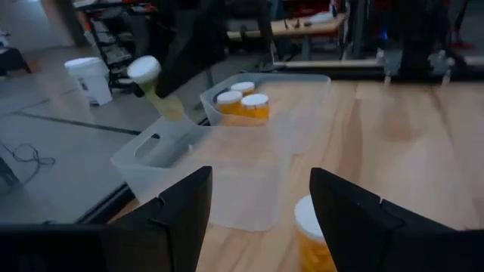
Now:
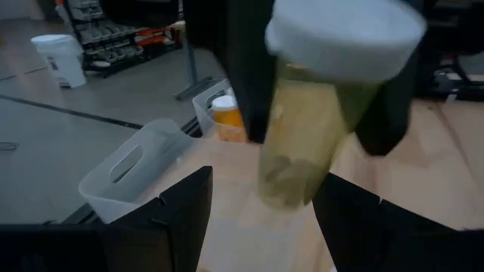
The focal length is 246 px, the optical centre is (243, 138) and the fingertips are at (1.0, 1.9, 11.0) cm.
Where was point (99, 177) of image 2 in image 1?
[126, 154]
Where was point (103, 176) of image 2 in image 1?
[130, 153]
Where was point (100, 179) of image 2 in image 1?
[128, 155]
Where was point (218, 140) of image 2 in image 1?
[224, 129]
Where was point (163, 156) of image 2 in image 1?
[179, 144]
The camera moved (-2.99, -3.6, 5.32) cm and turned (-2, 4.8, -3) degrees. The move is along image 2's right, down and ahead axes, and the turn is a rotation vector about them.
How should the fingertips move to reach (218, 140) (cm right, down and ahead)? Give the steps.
Match in image 1: (224, 129)
Lens distortion: small
Corrected for the turn = (224, 129) rotated by (2, -4.8, 3) degrees = (204, 119)
Shift in y = 119 − 140 = -21 px
Pixels from centre = 119 − 138 = -19 px
Depth = (focal length × move down − pixels from centre × move ahead) / shift = (246 × (-3.6) − (-19) × 5.32) / (-21) = (-885.6 − (-101.08)) / (-21) = -784.52 / (-21) = 37.4 cm
Right of the camera = (x − centre x) × depth / focal length = (218 − 243) × 37.4 / 246 = -3.8 cm
Down from the camera = (y − centre y) × depth / focal length = (140 − 138) × 37.4 / 246 = 0.3 cm
From the fingertips = (right, down, depth) − fingertips = (-3.8, 0.3, 37.4) − (1.0, 1.9, 11.0) = (-4.8, -1.6, 26.4) cm
Between the fingers? no
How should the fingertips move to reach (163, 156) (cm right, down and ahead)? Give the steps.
Match in image 1: (179, 144)
Lens distortion: small
Corrected for the turn = (179, 144) rotated by (2, -4.8, 3) degrees = (156, 131)
Shift in y = 131 − 156 = -25 px
Pixels from centre = 131 − 138 = -7 px
Depth = (focal length × move down − pixels from centre × move ahead) / shift = (246 × (-3.6) − (-7) × 5.32) / (-25) = (-885.6 − (-37.24)) / (-25) = -848.36 / (-25) = 33.9 cm
Right of the camera = (x − centre x) × depth / focal length = (163 − 243) × 33.9 / 246 = -11.0 cm
Down from the camera = (y − centre y) × depth / focal length = (156 − 138) × 33.9 / 246 = 2.5 cm
From the fingertips = (right, down, depth) − fingertips = (-11.0, 2.5, 33.9) − (1.0, 1.9, 11.0) = (-12.0, 0.6, 22.9) cm
Between the fingers? no
